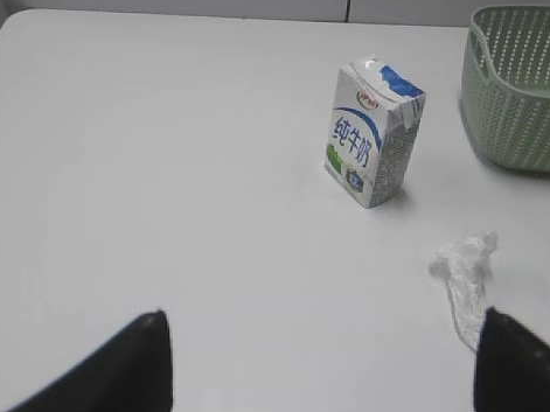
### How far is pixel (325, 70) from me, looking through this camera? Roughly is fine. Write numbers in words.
Twenty-five inches.

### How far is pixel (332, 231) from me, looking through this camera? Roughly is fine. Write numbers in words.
Eighteen inches.

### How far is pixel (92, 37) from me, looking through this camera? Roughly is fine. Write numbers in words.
Twenty-six inches.

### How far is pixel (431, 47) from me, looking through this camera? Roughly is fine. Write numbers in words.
Twenty-seven inches.

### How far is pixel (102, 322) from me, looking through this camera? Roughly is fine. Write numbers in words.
Sixteen inches.

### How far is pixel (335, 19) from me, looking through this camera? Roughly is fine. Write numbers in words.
Twenty-nine inches.

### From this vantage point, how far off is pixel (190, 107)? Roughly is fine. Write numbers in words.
Twenty-three inches.

